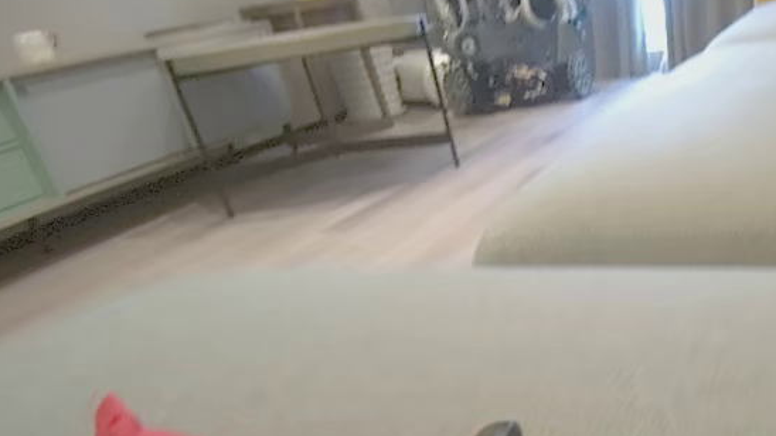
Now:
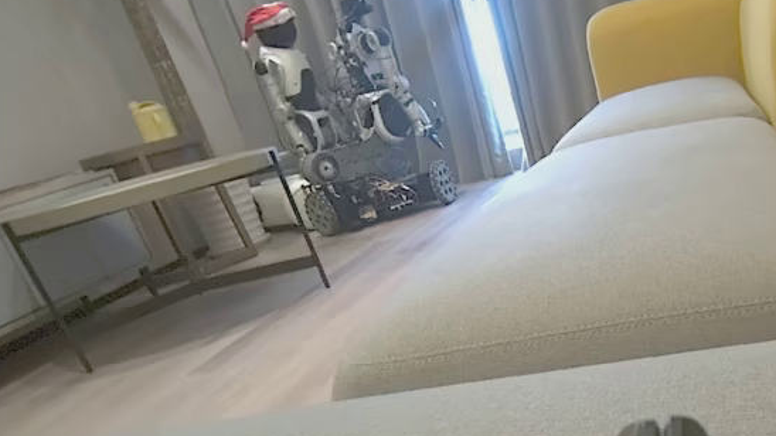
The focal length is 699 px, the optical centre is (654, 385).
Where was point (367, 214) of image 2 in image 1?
[501, 99]
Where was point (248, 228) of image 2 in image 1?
[387, 98]
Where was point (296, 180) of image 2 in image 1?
[439, 54]
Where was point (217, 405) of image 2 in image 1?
[345, 265]
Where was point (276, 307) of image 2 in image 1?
[408, 180]
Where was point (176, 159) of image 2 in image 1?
[328, 18]
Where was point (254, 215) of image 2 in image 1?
[393, 86]
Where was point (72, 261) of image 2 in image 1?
[225, 107]
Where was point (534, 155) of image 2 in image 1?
[675, 57]
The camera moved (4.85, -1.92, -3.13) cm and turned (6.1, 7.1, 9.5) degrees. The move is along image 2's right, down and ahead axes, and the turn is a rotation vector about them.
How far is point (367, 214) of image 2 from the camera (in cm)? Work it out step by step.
Match in image 1: (501, 99)
Lens distortion: small
With the camera's turn undone = (501, 99) rotated by (-6.1, -7.1, -9.5) degrees = (375, 209)
Disparity in x = 375 − 367 = 8 px, too small to triangulate
Depth ≈ 327.8 cm
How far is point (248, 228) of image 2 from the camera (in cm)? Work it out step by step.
Match in image 1: (387, 98)
Lens distortion: small
With the camera's turn undone = (387, 98) rotated by (-6.1, -7.1, -9.5) degrees = (254, 223)
Disparity in x = 254 − 248 = 6 px, too small to triangulate
Depth ≈ 322.6 cm
